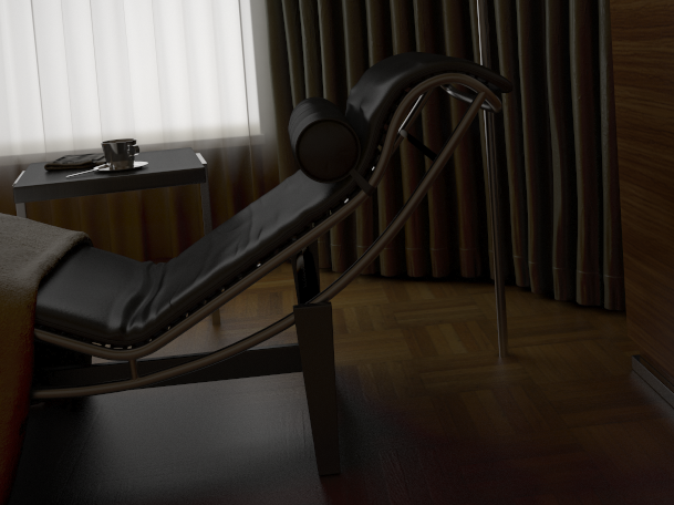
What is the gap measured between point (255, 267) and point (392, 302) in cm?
122

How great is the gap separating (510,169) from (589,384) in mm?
884

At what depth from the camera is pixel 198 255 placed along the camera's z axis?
2.30 metres

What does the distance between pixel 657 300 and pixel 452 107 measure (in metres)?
1.18

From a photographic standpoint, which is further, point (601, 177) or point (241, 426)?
point (601, 177)

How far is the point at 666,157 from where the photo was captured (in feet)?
6.53

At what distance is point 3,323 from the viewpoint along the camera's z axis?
1906 millimetres

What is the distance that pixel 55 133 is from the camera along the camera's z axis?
3648mm

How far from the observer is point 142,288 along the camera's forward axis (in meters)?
2.24

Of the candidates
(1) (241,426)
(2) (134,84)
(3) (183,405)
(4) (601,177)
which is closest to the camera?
(1) (241,426)

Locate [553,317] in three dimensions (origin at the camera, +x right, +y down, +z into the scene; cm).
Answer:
(62, 18, 285)

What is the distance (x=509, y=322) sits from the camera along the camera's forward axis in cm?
284

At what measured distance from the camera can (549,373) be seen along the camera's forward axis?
2.43 metres

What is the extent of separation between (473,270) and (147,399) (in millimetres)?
1215

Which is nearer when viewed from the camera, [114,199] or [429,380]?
[429,380]

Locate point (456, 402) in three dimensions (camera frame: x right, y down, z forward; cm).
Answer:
(27, 34, 231)

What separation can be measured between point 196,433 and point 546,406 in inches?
30.7

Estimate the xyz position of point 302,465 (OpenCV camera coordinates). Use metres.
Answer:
(-0.07, 0.42, 2.07)

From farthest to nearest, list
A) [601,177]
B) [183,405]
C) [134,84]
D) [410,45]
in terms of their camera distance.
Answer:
[134,84], [410,45], [601,177], [183,405]

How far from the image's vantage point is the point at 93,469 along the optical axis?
2.14 meters

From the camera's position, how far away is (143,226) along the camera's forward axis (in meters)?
3.74

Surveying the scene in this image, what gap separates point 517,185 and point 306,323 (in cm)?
130

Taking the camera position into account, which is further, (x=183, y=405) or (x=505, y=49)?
(x=505, y=49)
